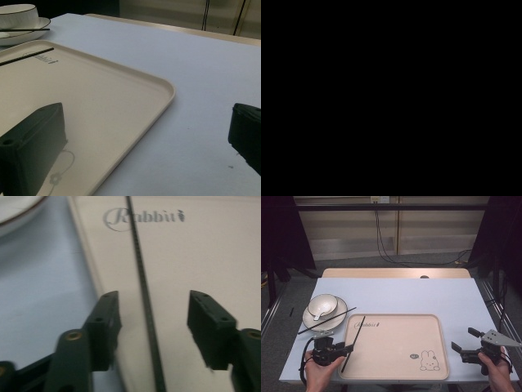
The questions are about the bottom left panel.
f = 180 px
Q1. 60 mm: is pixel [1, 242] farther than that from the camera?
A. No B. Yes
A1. B

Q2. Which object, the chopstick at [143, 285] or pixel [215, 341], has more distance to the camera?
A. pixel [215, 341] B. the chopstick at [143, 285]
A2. B

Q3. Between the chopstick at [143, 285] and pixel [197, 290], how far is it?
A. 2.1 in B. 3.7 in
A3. A

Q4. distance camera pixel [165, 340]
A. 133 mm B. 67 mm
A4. A

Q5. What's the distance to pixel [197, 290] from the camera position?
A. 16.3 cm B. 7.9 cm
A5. A

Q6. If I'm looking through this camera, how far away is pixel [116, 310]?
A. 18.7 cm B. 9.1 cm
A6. B

